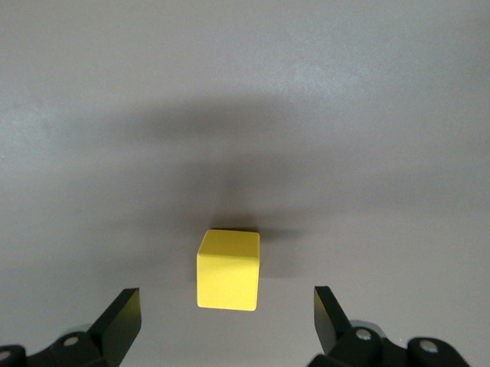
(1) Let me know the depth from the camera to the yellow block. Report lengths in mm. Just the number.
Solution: 234
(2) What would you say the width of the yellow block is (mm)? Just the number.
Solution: 48
